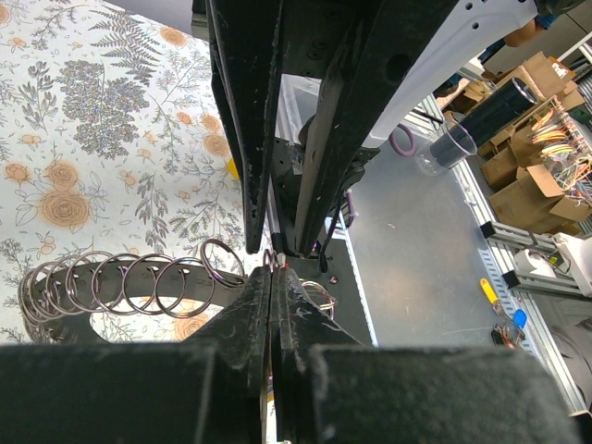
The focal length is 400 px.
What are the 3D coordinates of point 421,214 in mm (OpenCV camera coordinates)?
(227, -14, 731)

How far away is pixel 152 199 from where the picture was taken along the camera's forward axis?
439 mm

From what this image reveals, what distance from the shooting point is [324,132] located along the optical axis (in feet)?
0.438

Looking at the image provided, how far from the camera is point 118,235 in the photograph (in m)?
0.395

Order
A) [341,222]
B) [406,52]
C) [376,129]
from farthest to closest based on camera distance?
[341,222]
[376,129]
[406,52]

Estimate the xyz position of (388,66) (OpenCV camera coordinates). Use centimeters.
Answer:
(2.6, -4.5, 11.5)

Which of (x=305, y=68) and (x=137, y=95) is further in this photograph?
(x=137, y=95)

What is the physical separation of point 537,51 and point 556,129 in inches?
41.64

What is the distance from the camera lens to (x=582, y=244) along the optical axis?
3.028ft

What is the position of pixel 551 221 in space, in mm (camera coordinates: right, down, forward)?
(1737, -3, 2743)

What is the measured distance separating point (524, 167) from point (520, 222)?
45.6cm

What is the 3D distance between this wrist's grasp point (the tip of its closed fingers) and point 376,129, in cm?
31.4

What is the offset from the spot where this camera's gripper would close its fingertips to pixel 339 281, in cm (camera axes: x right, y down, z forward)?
(6.3, 5.8, 37.6)

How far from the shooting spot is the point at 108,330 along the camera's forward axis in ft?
1.128

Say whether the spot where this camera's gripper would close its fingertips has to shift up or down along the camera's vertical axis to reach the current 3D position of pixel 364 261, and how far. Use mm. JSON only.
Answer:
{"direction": "down", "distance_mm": 37}

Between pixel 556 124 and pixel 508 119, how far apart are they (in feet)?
9.843

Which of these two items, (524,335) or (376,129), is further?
(524,335)

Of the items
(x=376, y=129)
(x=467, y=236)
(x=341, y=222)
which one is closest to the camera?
(x=376, y=129)

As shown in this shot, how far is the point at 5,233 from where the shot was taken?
33.7cm

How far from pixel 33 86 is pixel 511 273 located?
820mm

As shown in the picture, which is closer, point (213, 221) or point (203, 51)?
point (213, 221)

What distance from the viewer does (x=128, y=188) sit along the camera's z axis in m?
0.430

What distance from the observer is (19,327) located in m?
0.308

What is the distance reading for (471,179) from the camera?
928 millimetres

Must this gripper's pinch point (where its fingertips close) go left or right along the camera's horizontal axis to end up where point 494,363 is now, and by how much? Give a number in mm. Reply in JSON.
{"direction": "right", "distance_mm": 24}

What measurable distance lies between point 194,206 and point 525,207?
2.781 meters

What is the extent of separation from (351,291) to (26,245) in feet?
1.212
